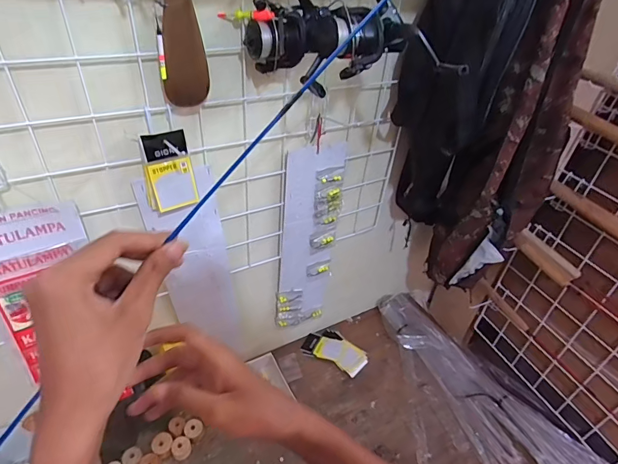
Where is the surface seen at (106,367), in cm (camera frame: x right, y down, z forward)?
(-12.0, 8.0, 23.3)

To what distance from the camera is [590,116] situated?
0.596 m

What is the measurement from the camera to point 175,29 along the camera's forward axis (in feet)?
1.317

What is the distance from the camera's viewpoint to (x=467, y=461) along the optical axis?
723mm

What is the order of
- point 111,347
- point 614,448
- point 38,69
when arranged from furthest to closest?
point 614,448 → point 38,69 → point 111,347

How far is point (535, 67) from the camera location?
0.526 m

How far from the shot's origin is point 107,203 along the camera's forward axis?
497mm

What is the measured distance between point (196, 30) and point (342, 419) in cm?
70.7

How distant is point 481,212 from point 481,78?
22.6cm

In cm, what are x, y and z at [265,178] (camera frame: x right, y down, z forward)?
(-6.6, -8.0, 58.7)

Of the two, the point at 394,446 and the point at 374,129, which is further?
the point at 394,446

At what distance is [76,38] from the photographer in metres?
0.386

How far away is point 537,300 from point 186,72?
764 mm

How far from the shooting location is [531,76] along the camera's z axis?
0.532 meters

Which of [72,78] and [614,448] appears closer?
[72,78]

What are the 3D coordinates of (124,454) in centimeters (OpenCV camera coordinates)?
(-31.5, 38.0, 67.0)

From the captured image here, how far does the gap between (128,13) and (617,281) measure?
2.602ft

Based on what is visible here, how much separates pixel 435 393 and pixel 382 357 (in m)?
0.128

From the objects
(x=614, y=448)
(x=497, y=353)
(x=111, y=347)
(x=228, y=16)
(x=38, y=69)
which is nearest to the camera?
(x=111, y=347)

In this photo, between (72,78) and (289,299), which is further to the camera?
(289,299)

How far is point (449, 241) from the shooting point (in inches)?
28.41

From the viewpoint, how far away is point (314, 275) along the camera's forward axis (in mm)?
751

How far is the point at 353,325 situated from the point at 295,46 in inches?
26.09
